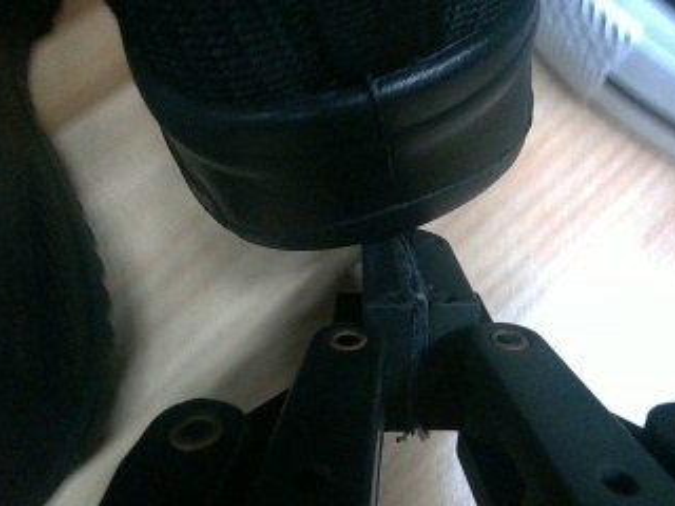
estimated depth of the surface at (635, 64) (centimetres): 10.9
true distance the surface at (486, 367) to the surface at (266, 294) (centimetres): 7.1
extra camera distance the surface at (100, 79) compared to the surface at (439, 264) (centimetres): 5.1
